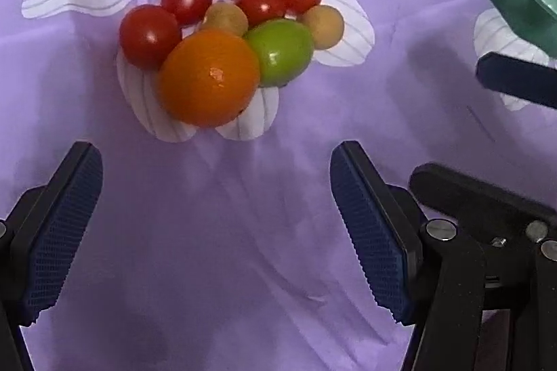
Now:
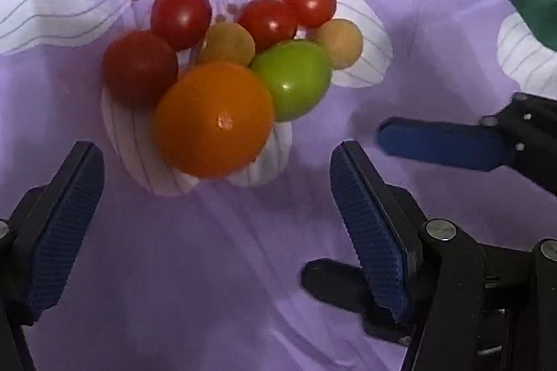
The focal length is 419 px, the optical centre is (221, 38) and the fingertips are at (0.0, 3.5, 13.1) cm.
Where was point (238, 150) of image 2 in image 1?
[228, 103]
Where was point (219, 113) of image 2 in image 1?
[210, 70]
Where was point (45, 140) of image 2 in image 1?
[69, 88]
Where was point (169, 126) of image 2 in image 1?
[171, 83]
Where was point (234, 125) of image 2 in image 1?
[224, 81]
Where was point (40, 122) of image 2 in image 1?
[66, 73]
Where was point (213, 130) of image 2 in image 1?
[206, 84]
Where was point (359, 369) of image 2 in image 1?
[330, 306]
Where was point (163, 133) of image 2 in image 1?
[166, 89]
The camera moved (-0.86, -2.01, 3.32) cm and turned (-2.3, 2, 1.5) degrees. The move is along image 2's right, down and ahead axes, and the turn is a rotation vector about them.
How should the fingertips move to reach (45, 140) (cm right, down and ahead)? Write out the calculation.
Same point in image 1: (69, 88)
Lens distortion: too large to triangulate
Depth ≈ 13.0 cm
Right of the camera ≈ -5.9 cm
Down from the camera ≈ 3.4 cm
From the fingertips = (right, down, depth) - fingertips = (-5.9, 3.4, 13.0) - (0.0, 3.5, 13.1) = (-5.9, -0.1, -0.1) cm
If I closed now, would that point be between the fingertips? no
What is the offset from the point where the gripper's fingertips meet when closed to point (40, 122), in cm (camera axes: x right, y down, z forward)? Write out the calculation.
Same point in image 1: (66, 73)
Lens distortion: too large to triangulate
Depth ≈ 13.3 cm
Right of the camera ≈ -6.2 cm
Down from the camera ≈ 2.9 cm
From the fingertips = (right, down, depth) - fingertips = (-6.2, 2.9, 13.3) - (0.0, 3.5, 13.1) = (-6.2, -0.6, 0.2) cm
If I closed now, would that point be between the fingertips? no
